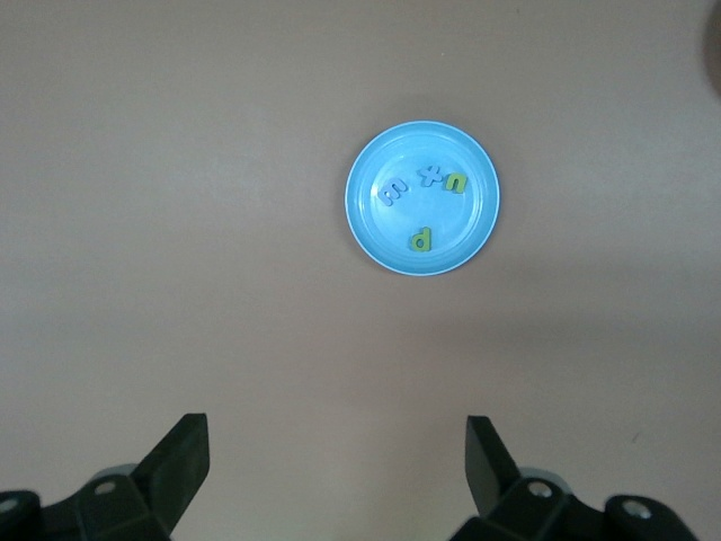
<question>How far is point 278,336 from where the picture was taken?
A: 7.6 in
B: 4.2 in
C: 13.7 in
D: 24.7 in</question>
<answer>D</answer>
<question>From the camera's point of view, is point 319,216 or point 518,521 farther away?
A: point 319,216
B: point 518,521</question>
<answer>A</answer>
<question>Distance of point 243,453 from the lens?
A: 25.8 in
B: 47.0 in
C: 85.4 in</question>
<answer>A</answer>
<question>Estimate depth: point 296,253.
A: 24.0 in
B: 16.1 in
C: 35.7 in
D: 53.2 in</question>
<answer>A</answer>
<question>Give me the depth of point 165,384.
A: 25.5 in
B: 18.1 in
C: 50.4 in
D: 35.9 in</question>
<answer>A</answer>
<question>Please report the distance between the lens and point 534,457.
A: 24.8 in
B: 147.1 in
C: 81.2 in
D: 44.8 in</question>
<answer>A</answer>
